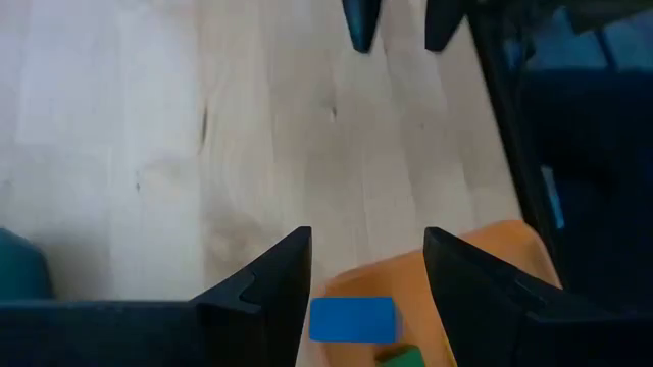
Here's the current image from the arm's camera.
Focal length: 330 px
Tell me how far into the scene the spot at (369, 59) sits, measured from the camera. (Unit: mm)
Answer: 253 mm
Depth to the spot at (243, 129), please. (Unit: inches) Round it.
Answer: 8 in
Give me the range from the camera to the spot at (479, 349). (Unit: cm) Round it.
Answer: 7 cm
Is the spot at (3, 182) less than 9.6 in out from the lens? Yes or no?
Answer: yes
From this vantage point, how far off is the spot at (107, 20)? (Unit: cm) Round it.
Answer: 21 cm
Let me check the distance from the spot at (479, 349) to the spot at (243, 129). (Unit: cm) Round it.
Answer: 18 cm
